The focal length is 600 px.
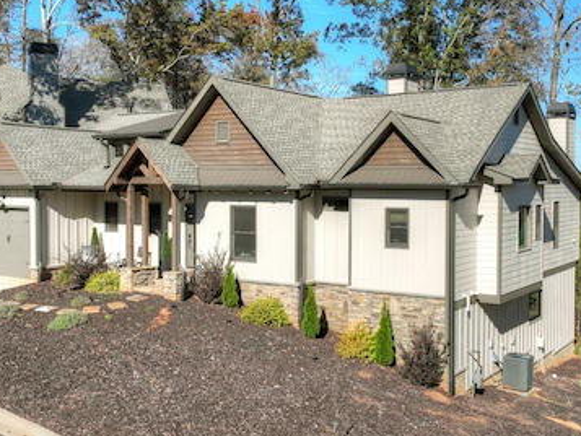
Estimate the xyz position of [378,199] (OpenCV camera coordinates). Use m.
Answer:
(2.08, -0.45, 14.33)

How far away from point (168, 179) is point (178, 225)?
1.34m

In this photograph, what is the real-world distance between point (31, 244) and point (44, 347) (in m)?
7.74

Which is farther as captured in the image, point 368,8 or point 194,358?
point 368,8

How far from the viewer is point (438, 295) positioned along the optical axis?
44.3 ft

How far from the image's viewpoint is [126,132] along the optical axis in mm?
19930

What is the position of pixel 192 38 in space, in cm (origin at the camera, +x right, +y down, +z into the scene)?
(-532, -980, 3272)

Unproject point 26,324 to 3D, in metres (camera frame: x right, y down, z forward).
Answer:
(-5.84, 2.36, 13.35)

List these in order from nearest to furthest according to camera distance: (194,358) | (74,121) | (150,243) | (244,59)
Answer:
(194,358) < (150,243) < (74,121) < (244,59)

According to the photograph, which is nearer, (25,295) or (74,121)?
(25,295)

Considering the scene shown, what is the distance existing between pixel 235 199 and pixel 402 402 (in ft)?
24.0

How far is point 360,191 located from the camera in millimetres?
14622

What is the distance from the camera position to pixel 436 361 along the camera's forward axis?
13.0 meters

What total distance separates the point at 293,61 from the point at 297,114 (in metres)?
17.5

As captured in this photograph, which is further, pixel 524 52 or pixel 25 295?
pixel 524 52

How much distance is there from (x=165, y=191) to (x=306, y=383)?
884 cm

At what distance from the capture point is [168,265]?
58.0 feet

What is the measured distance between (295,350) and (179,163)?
21.2ft

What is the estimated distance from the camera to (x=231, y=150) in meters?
16.8

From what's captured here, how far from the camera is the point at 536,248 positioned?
1660 cm

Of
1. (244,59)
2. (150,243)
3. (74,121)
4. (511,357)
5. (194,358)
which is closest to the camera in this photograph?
(194,358)

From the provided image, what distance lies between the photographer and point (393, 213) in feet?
46.6

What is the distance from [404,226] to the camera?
1404cm
